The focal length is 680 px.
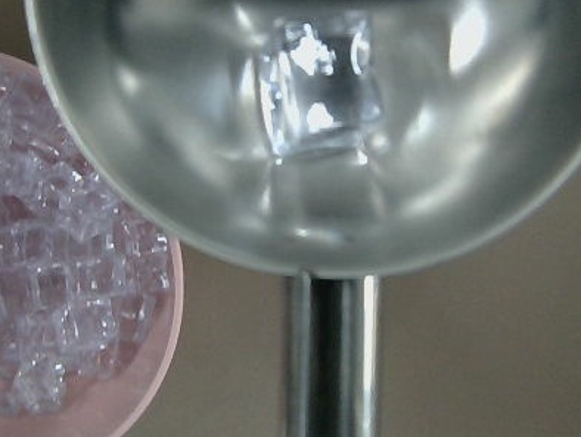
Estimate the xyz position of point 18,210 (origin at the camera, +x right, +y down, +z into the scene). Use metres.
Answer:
(-0.126, -0.004, 0.311)

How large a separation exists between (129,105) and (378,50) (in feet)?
0.181

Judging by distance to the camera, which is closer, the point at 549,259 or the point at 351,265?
the point at 351,265

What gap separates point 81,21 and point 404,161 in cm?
7.0

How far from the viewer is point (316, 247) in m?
0.123

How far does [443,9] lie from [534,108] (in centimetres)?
3.0

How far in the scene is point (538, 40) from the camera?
0.142m

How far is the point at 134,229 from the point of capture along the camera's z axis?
12.57 inches

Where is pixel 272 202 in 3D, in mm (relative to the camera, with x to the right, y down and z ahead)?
(-4, -3, 134)

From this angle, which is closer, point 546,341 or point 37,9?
point 37,9

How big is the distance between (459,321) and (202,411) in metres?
0.160

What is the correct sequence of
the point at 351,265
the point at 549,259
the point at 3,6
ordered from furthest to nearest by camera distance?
the point at 549,259
the point at 3,6
the point at 351,265

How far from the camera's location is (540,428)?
409 mm

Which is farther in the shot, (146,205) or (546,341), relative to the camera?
(546,341)

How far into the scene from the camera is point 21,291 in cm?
32.2

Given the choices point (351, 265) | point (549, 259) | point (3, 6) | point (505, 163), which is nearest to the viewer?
point (351, 265)

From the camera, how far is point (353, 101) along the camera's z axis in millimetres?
145

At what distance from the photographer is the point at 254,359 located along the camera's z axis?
401 millimetres

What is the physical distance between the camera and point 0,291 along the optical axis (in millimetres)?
320

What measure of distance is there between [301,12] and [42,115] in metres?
0.186

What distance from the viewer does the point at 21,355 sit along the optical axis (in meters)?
0.335

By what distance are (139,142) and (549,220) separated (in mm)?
302

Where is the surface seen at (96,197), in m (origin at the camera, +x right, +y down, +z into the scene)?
(-0.090, -0.010, 0.314)
